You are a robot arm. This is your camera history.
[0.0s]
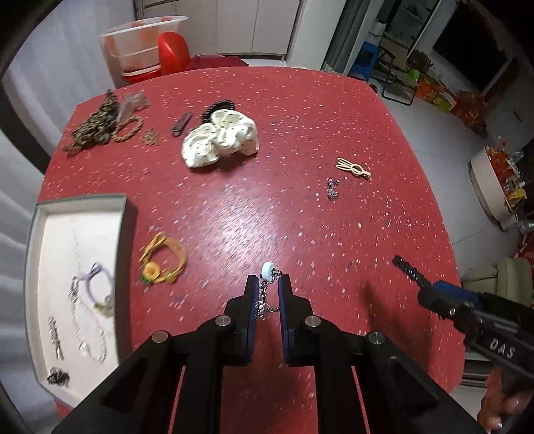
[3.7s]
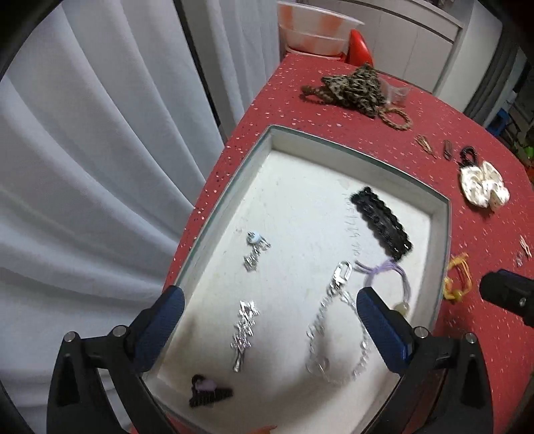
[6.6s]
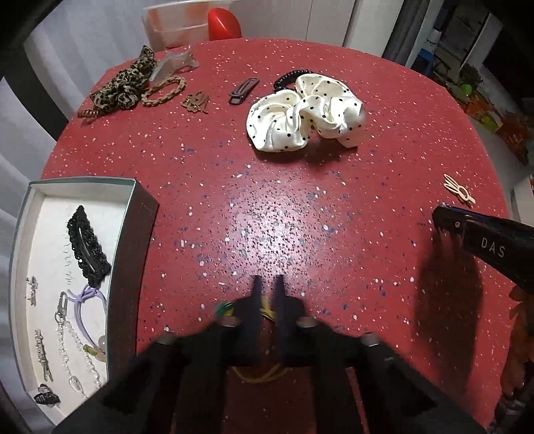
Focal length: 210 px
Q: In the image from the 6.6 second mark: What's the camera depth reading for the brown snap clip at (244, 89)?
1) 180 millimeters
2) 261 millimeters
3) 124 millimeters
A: 1
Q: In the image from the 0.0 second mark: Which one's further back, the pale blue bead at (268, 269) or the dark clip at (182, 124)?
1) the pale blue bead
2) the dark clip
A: 2
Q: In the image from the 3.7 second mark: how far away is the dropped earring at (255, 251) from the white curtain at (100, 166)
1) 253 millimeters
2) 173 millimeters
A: 1
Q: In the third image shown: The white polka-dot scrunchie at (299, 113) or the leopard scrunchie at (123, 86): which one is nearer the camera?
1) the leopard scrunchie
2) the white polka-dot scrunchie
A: 2
